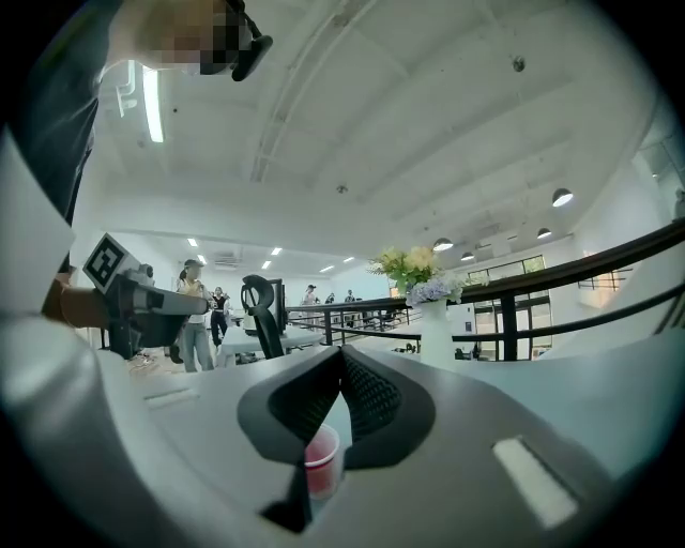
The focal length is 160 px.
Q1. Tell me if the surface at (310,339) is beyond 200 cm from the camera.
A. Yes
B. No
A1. B. No

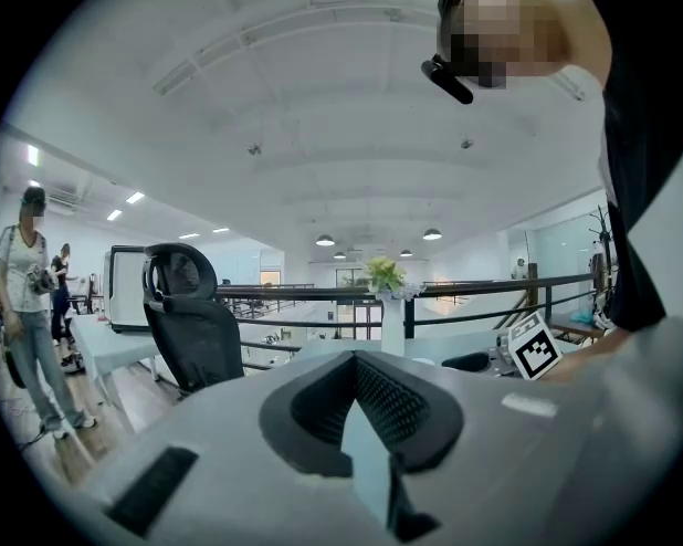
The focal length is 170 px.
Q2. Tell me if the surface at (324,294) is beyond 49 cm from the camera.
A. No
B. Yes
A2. B. Yes

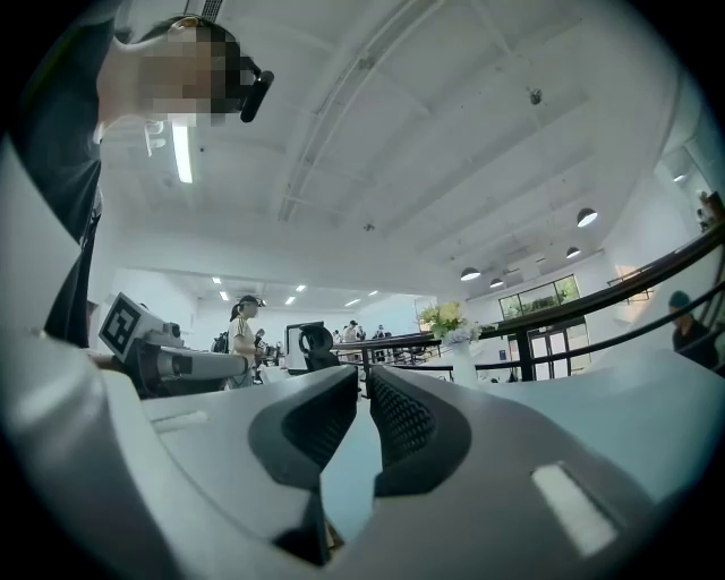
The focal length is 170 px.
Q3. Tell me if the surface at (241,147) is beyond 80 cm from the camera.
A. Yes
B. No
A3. A. Yes

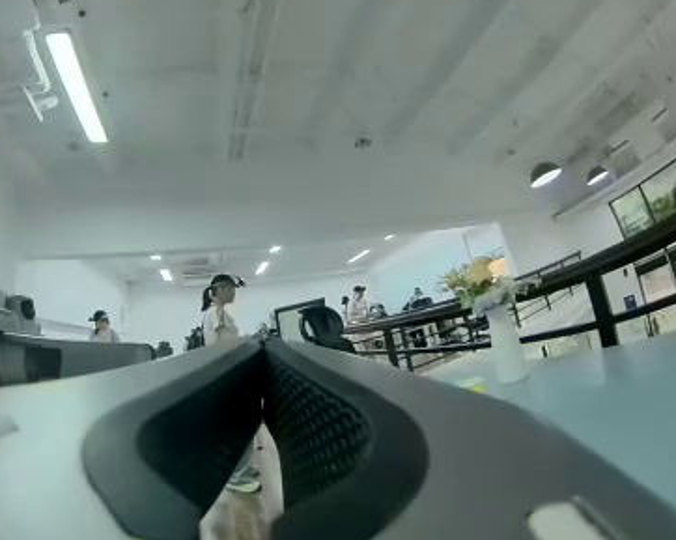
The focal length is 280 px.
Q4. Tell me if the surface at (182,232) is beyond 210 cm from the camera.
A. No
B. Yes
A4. B. Yes

